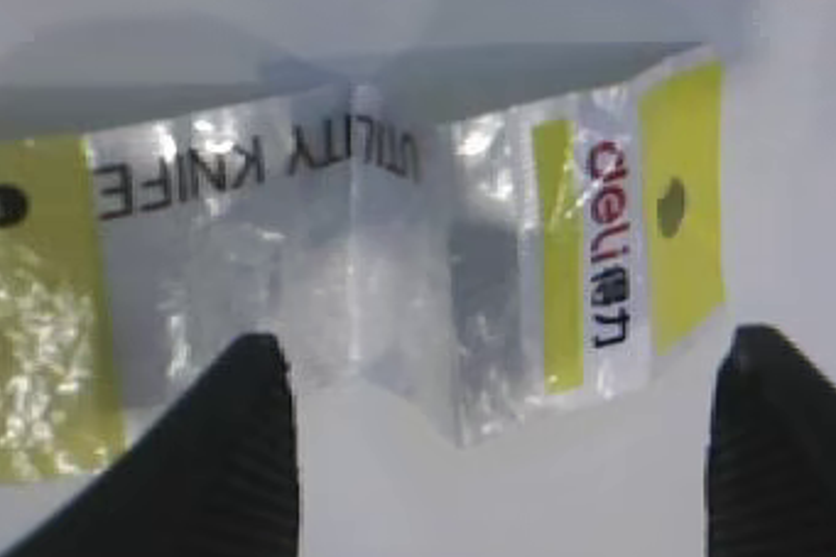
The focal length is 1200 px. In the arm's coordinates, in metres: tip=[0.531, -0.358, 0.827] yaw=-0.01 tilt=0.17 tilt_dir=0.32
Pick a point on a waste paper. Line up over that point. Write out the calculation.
Waste paper: pixel (261, 271)
Spot straight below the gripper: (473, 292)
Offset right in the picture ≈ -0.023 m
Offset up in the picture ≈ -0.001 m
Picture right, in the arm's axes = (cos(yaw), sin(yaw)) = (cos(-0.01), sin(-0.01)) = (1.000, -0.010)
Picture up, in the arm's axes = (-sin(yaw), cos(yaw)) = (0.010, 1.000)
Move = offset right · picture right + offset up · picture up = -0.023 · (1.000, -0.010) + (-0.001) · (0.010, 1.000) = (-0.023, -0.001) m
Goal = tip + move = (0.531, -0.358) + (-0.023, -0.001) = (0.508, -0.359) m
Length of the move = √((-0.023)² + (-0.001)²) = 0.023 m
Lined up before moving (within 0.02 m)? 0.023 ≥ 0.02, so no
